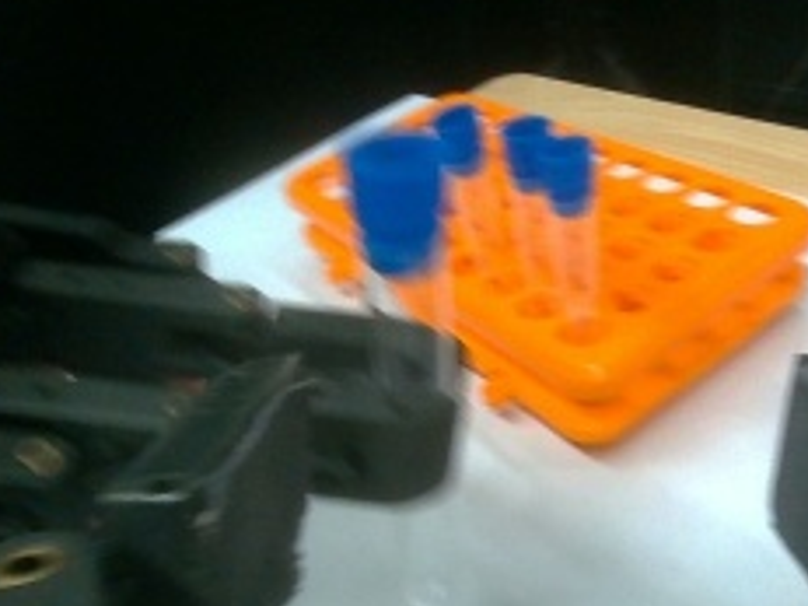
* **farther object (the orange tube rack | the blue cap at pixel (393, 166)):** the orange tube rack
